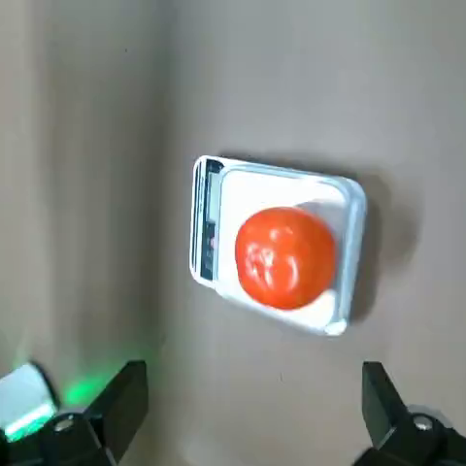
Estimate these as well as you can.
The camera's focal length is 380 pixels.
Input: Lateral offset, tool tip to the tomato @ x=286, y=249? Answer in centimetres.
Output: Around 1.5 centimetres right.
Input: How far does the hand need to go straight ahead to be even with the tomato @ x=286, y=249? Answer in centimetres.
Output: I'd say 12.9 centimetres.
